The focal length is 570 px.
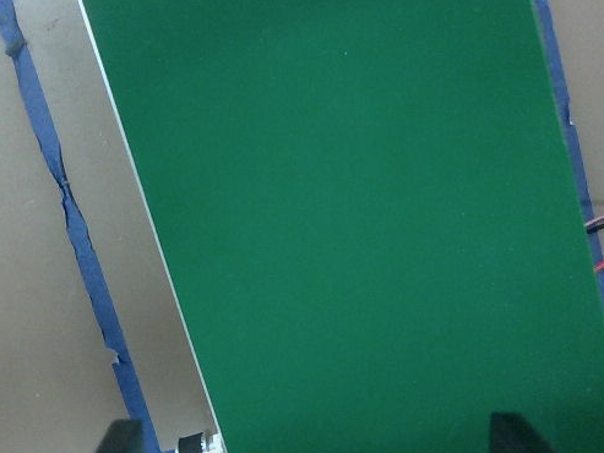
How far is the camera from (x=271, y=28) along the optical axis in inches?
7.72

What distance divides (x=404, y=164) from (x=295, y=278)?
0.186 ft

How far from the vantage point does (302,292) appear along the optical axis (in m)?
0.21

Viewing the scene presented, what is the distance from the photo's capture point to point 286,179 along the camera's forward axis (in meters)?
0.20

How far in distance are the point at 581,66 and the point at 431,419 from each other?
0.592 ft

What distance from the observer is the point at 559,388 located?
0.721ft

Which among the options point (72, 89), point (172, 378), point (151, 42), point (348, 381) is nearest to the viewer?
point (151, 42)

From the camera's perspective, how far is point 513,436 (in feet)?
0.44

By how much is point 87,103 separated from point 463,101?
16.7 cm

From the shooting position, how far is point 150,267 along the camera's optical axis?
27.2 cm

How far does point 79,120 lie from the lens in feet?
0.85

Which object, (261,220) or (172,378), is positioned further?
(172,378)

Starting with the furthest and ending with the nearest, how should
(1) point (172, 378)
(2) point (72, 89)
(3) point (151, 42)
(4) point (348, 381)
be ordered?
(1) point (172, 378) > (2) point (72, 89) > (4) point (348, 381) > (3) point (151, 42)

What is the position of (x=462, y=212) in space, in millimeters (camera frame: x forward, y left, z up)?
(210, -58, 5)

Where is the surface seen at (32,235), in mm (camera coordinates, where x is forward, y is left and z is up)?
(265, 129, -4)

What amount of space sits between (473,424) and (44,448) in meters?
0.21

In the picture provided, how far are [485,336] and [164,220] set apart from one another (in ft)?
0.41

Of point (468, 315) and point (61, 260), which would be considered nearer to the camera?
point (468, 315)

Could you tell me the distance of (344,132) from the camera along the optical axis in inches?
7.99

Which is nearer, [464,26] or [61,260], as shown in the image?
[464,26]

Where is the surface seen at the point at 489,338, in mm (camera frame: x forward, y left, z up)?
(216, -69, -42)

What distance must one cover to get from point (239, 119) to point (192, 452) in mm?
145

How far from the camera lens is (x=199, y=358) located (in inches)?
8.07
